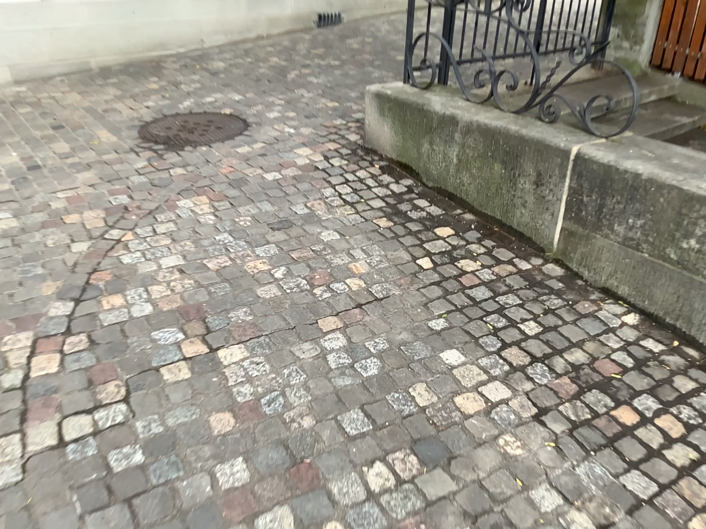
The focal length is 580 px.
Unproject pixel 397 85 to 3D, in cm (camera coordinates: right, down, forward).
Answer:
(31, -113, 367)

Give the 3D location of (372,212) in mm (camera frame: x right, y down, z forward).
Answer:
(135, -284, 3143)

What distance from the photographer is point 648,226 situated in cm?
233

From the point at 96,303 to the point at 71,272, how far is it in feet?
0.95

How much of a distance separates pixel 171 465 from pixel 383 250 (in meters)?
1.47

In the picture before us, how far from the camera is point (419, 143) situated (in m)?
3.41

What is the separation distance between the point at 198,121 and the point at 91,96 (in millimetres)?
1196

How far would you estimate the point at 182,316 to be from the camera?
2.29m

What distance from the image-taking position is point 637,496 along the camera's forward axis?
5.48 ft

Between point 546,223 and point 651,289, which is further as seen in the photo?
point 546,223

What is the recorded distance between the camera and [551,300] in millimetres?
2527

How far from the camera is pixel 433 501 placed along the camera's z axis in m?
1.62

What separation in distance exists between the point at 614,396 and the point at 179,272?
5.91 ft

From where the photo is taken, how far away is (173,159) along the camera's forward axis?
144 inches

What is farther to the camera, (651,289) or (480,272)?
(480,272)

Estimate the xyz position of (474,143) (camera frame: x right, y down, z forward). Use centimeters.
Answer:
(66, -63, 302)

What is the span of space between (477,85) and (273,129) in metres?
1.53

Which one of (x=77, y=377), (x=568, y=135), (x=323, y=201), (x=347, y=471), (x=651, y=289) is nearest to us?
(x=347, y=471)

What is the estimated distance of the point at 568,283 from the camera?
2.65 m

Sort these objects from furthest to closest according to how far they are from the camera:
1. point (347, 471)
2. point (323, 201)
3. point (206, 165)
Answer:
point (206, 165)
point (323, 201)
point (347, 471)

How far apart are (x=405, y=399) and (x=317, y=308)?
0.60 meters

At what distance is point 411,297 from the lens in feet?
8.17
